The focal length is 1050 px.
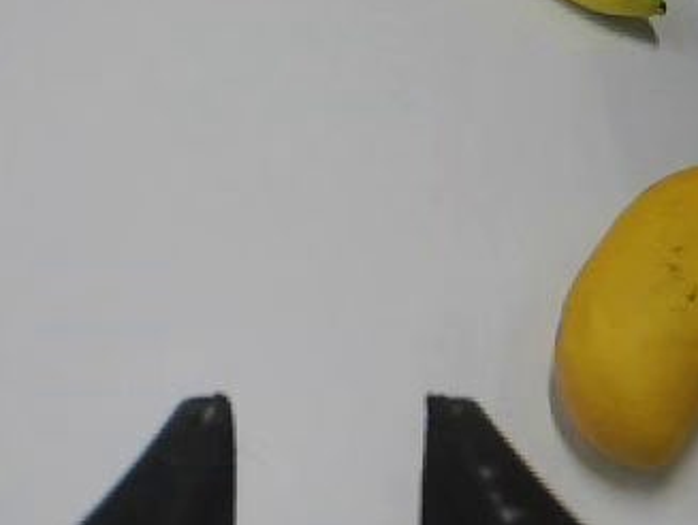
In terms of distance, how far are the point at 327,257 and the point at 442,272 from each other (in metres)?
0.04

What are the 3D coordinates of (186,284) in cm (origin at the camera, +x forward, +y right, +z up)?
(38.2, -5.9, -0.8)

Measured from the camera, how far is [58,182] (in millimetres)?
406

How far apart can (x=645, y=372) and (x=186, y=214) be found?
17.7 centimetres

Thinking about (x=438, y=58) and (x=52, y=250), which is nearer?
(x=52, y=250)

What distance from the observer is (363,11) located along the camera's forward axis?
1.537 ft

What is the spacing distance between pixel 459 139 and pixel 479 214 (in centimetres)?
3.9

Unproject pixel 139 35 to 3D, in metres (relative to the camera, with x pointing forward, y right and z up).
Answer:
(0.454, -0.092, 0.100)

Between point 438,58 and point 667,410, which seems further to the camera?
point 438,58

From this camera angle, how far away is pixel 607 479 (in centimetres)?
34.5

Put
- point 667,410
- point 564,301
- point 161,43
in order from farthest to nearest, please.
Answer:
point 161,43
point 564,301
point 667,410

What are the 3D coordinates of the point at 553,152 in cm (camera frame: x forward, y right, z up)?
(42.4, 8.2, 4.4)

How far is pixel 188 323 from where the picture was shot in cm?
37.4

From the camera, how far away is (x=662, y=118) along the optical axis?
0.44 m

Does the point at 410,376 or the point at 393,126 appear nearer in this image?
the point at 410,376

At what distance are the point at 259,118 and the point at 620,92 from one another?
0.501 ft

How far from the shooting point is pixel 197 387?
0.37m

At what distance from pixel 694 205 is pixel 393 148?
121 millimetres

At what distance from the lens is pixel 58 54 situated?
44.5cm

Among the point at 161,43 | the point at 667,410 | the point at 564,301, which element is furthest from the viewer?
the point at 161,43

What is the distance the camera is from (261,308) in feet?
1.24

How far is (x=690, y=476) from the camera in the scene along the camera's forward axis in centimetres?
34.6

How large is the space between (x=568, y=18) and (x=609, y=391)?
209mm
